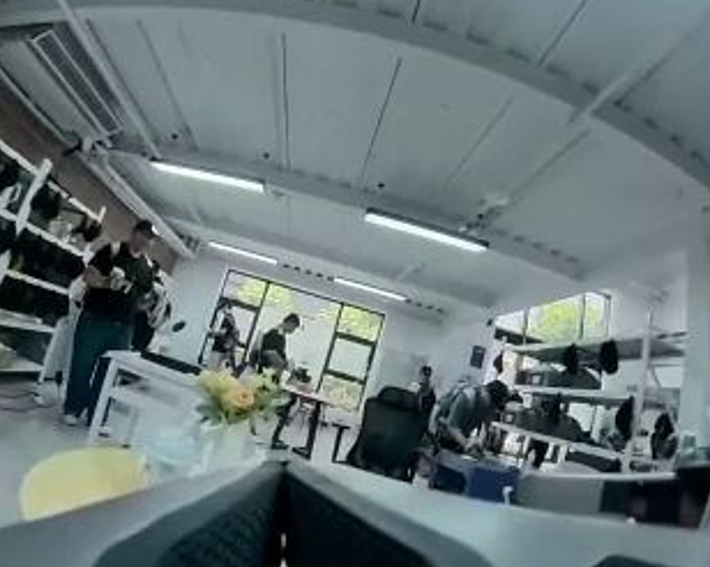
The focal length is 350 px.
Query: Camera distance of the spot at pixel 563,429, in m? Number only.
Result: 2.782
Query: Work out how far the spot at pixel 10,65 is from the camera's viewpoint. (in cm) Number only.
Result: 166.4
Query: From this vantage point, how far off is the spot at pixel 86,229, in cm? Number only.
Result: 273.0
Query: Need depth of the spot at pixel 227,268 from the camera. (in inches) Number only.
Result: 182.1
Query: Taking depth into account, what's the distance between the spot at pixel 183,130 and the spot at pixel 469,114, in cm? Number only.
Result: 257.3
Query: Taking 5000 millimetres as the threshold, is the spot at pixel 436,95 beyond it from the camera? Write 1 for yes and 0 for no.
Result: 0
